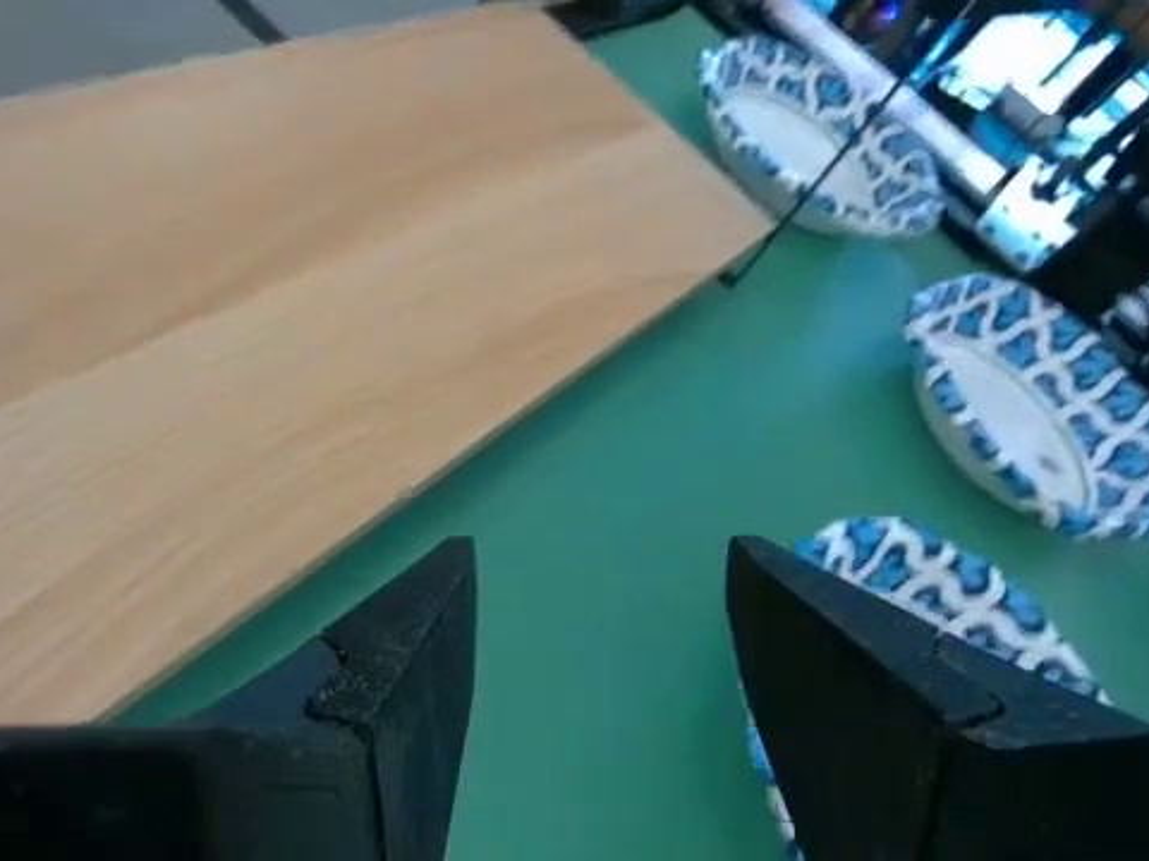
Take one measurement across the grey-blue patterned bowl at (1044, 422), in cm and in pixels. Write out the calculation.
Actual size ≈ 17.2 cm
Edge pixels: (928, 287), (1145, 535)
Size in pixels = √((1145 − 928)² + (535 − 287)²) = 330 px
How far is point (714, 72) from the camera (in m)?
0.513
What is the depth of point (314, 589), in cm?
26.8
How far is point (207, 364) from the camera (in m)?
0.249
